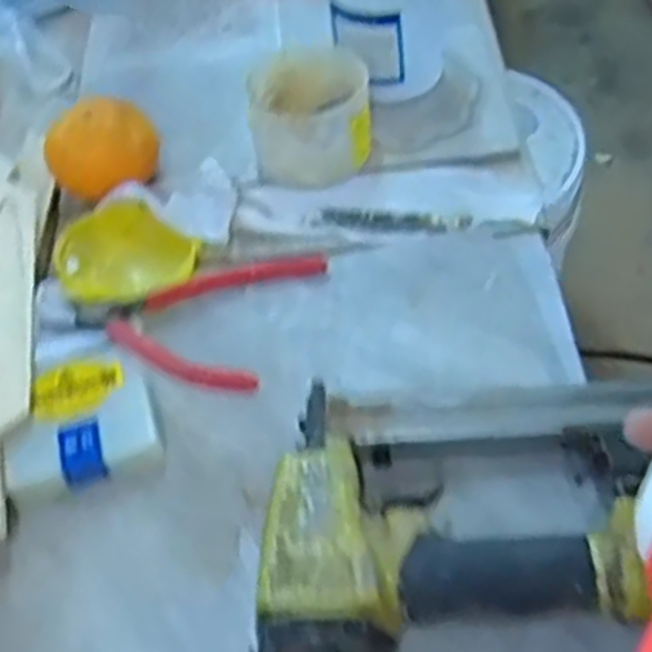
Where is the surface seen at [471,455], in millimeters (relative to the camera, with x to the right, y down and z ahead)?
(70, 62, 444)

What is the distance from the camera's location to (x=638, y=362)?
727mm

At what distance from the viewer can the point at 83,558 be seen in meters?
0.431

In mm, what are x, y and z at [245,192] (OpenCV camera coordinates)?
(-50, -82, 571)

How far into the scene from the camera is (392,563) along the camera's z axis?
14.61 inches

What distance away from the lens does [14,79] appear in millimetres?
695

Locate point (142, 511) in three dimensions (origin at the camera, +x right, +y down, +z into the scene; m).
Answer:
(-0.088, 0.089, 0.449)

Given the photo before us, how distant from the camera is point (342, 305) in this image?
515mm

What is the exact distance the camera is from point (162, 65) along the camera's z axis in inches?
27.34

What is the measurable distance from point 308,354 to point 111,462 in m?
0.116

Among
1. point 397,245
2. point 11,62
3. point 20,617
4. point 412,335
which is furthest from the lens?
point 11,62

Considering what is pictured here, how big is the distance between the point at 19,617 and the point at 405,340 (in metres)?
0.228

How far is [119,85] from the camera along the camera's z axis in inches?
26.91

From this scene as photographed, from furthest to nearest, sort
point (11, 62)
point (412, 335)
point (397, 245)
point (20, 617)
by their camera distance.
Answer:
point (11, 62)
point (397, 245)
point (412, 335)
point (20, 617)

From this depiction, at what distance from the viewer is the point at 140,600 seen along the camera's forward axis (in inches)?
16.47

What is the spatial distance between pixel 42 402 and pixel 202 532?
0.347ft

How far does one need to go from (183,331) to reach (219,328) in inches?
0.76

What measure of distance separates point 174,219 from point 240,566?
0.234m

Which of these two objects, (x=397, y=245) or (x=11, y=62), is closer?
(x=397, y=245)

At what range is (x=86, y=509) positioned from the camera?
17.62 inches

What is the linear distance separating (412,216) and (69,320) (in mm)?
213

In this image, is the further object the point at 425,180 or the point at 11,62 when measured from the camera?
the point at 11,62
